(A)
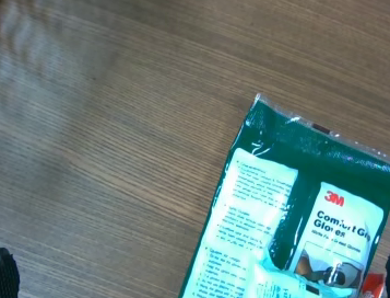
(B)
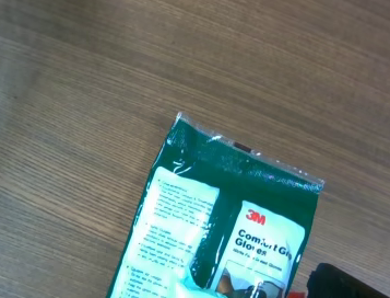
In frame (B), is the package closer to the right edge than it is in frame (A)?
No.
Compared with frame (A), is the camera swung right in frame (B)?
Yes.
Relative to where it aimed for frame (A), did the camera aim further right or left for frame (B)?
Right.
